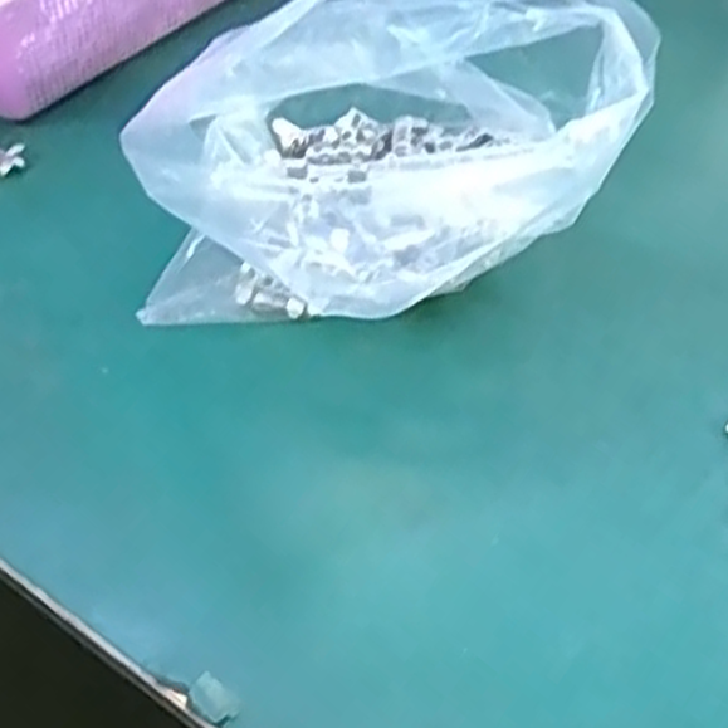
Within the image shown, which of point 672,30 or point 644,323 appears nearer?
point 644,323

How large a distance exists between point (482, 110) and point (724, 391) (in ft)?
0.500

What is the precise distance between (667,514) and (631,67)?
157mm

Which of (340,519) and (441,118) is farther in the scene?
(441,118)

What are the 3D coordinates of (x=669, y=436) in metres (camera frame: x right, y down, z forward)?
(0.112, 0.027, 0.358)

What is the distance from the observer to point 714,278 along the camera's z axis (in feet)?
1.341

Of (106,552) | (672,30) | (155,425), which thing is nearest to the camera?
(106,552)

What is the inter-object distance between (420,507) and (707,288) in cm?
15.8

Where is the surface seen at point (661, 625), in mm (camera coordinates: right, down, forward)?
(95, 84, 310)

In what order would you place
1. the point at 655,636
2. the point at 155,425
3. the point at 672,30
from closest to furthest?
the point at 655,636 → the point at 155,425 → the point at 672,30

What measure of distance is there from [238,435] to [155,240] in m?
0.117

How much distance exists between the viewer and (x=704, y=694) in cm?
29.3

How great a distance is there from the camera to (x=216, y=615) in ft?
1.075

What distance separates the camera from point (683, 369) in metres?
0.379

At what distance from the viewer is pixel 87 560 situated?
0.343 m

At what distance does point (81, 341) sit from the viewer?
415mm

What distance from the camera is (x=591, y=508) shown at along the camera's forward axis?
1.120 feet

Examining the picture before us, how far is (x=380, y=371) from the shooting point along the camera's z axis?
0.394m

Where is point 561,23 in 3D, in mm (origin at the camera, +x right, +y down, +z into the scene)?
(74, -127, 365)

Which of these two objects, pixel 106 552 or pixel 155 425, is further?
pixel 155 425

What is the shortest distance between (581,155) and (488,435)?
108 millimetres

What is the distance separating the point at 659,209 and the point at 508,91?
0.093 meters

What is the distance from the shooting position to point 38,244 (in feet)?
1.499
